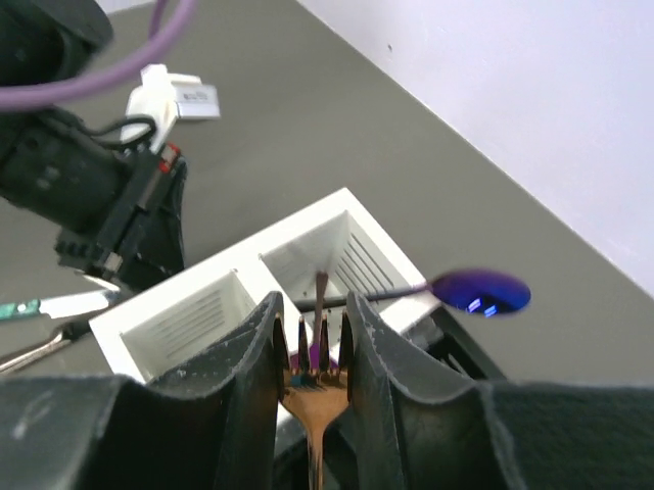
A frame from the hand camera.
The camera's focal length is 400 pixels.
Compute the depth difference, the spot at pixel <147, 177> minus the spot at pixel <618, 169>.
about -6.2 inches
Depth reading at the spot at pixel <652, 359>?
about 16.5 inches
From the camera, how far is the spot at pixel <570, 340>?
about 16.3 inches
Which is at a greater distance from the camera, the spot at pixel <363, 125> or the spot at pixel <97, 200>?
the spot at pixel <363, 125>
